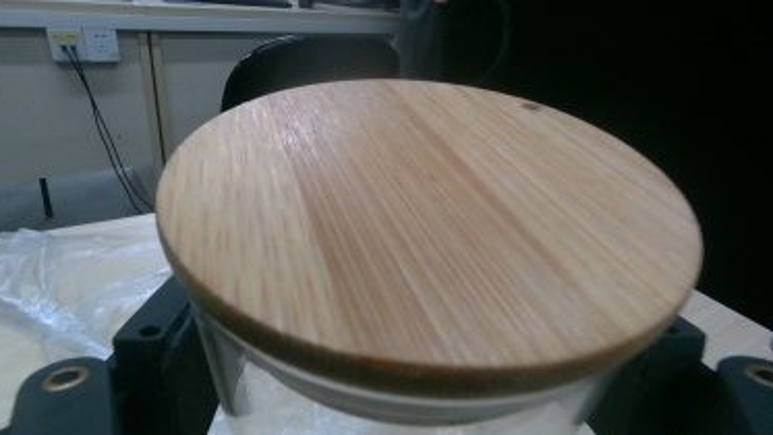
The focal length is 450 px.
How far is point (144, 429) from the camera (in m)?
0.072
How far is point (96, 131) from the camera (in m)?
1.401
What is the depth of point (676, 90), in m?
1.020
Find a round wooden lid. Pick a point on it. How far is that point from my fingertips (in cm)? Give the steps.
Where the fingertips would meet: at (380, 278), depth ≈ 11.4 cm
Round wooden lid: at (423, 235), depth ≈ 5.8 cm
Forward = object depth - fingertip depth = 5.8 - 11.4 = -5.6 cm
Right of the fingertips ≈ 0.1 cm
Down from the fingertips ≈ -0.9 cm
Total distance = sqrt(forward^2 + right^2 + down^2) = sqrt((-5.6)^2 + 0.1^2 + (-0.9)^2) = 5.7 cm
